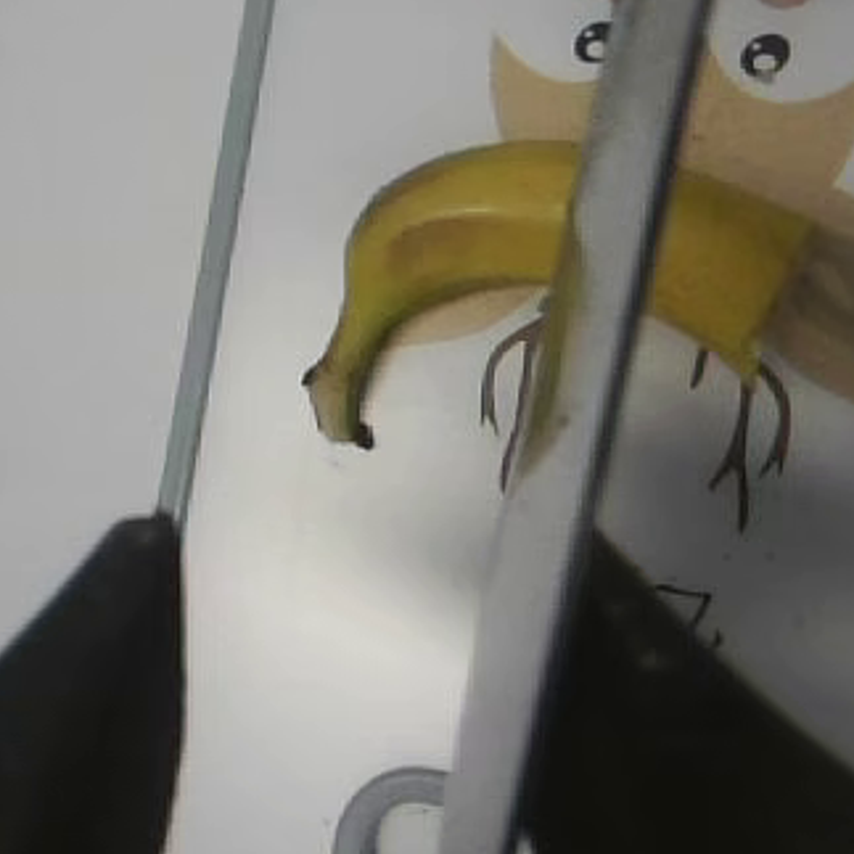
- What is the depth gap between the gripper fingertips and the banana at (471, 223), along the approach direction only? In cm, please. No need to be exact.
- 17 centimetres.
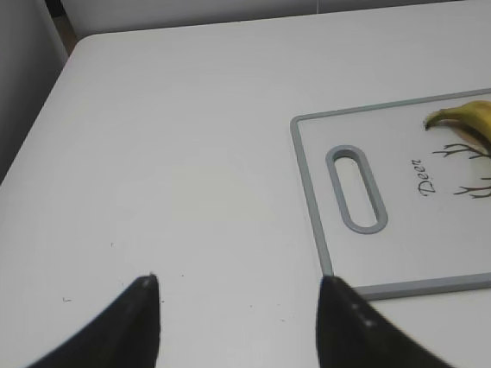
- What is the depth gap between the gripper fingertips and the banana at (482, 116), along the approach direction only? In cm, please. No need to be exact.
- 32 centimetres.
